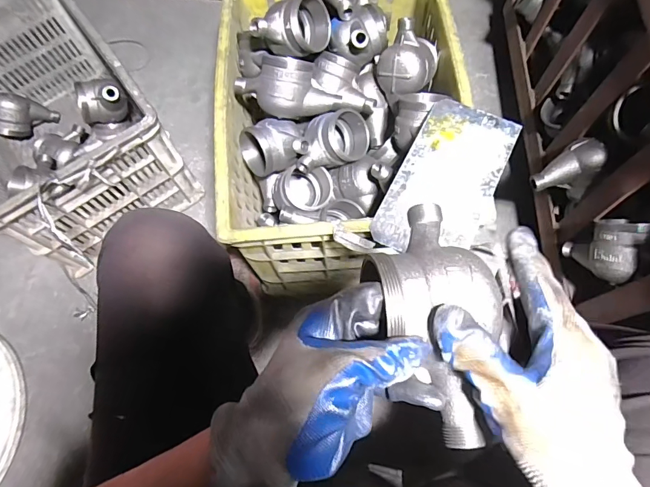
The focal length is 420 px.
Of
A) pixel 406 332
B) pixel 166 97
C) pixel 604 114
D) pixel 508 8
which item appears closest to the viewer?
pixel 406 332

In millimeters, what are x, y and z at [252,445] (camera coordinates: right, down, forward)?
(-38, 104, 215)

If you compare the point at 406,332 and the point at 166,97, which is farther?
the point at 166,97

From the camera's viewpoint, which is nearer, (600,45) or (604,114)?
(604,114)

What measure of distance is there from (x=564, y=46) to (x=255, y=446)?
2.448 feet

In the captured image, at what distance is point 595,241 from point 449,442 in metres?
0.430

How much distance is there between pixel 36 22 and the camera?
82.8 centimetres

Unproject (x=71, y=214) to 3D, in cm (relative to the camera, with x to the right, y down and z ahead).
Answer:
(-43.1, -4.9, 70.7)

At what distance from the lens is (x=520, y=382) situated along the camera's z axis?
22.4 cm

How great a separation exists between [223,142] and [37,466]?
25.70 inches

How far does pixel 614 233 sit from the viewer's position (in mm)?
534

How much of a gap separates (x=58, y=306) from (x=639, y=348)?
90.5 centimetres

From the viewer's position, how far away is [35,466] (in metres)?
0.721

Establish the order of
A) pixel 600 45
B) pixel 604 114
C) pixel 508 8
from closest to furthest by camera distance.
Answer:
1. pixel 604 114
2. pixel 600 45
3. pixel 508 8

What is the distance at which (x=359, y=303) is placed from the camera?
0.816ft

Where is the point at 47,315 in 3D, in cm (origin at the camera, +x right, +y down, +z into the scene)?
(-53.3, 13.9, 80.1)

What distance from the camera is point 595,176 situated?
0.586 metres

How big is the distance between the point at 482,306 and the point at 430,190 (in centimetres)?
30.1

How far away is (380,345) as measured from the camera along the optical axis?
0.750 feet

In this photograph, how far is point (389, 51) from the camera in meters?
0.641

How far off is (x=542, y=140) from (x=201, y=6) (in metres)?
0.892

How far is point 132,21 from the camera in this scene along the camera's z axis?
104.4 centimetres

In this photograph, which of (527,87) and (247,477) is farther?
(527,87)
